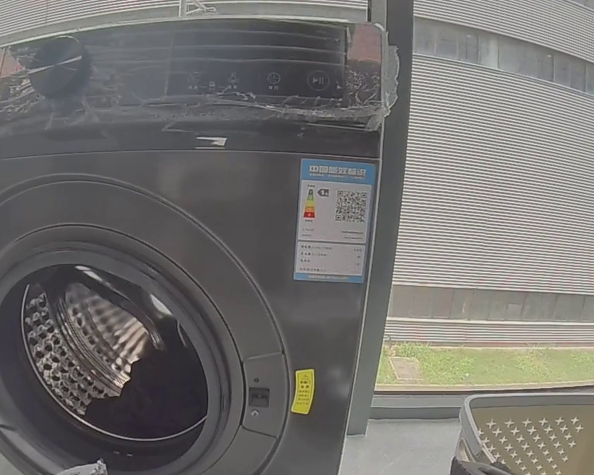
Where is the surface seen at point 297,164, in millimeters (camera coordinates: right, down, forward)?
(1, -64, 322)

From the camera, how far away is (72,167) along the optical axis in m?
0.314

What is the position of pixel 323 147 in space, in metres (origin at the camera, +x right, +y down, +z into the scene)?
(0.024, -0.079, 0.320)

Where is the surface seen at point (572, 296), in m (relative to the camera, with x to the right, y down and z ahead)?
(0.931, 0.173, 1.056)

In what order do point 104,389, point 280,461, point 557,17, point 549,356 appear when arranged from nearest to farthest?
1. point 280,461
2. point 104,389
3. point 557,17
4. point 549,356

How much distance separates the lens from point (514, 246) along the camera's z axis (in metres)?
0.998

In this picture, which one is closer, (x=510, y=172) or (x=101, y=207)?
(x=101, y=207)

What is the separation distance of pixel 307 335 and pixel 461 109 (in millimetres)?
832

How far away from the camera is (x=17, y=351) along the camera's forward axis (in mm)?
397

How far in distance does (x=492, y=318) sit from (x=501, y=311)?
3.7cm

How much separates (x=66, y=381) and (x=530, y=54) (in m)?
1.332

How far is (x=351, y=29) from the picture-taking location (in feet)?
1.018

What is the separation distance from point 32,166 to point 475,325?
1.158m

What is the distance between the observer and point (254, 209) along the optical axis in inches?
12.92

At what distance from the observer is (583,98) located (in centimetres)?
92.4

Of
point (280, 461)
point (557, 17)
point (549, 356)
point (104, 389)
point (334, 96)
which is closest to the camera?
point (334, 96)

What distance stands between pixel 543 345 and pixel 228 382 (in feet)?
3.896

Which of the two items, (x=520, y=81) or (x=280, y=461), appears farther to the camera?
(x=520, y=81)

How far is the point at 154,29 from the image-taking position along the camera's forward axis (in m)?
0.302

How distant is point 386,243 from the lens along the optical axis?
874 mm

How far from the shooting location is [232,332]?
35.8 cm

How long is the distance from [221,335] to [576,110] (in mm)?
1187

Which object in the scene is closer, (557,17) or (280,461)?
(280,461)
